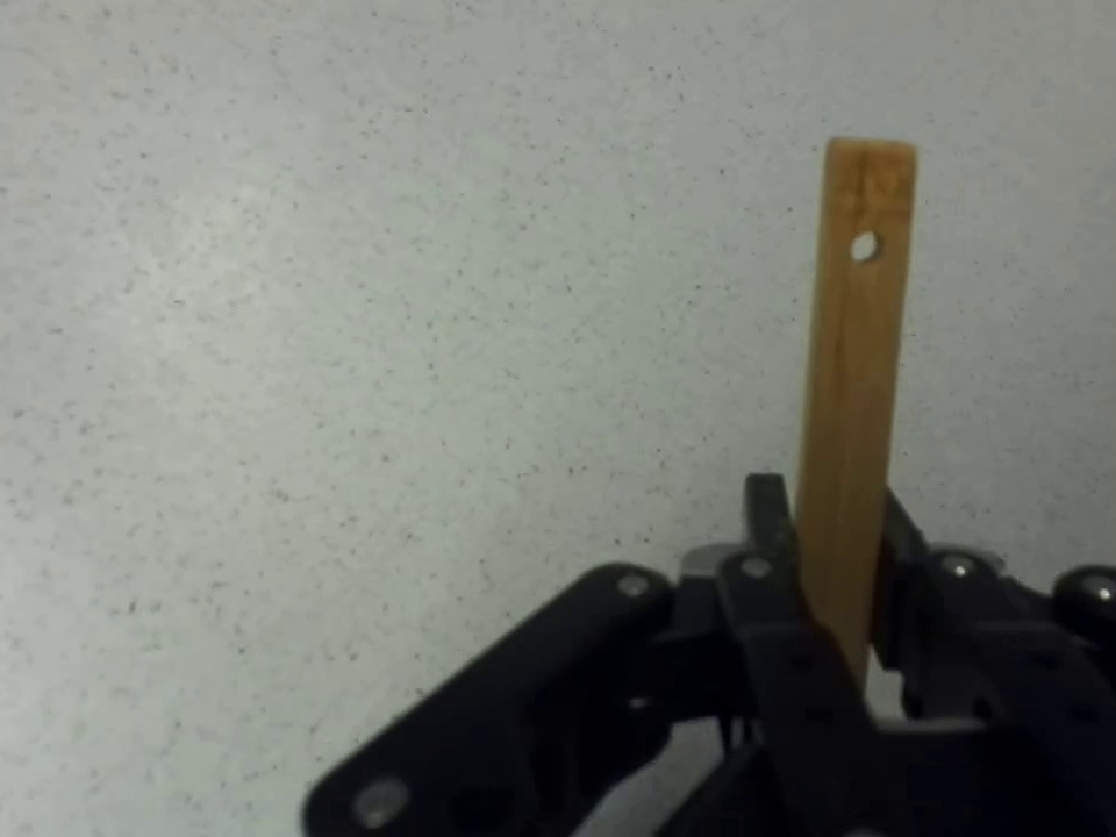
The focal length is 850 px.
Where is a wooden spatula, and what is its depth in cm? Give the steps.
Pixel: (856, 338)
Endpoints: (805, 404), (893, 412)
Apparent size = sqrt((893 - 805)^2 + (412 - 404)^2) = 88 px
True size ≈ 1.4 cm
Depth = focal length * true size / apparent size = 850 * 1.4 / 88 = 13.5 cm
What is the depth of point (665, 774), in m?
0.28
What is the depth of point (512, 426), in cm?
29.4
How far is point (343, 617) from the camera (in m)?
0.26
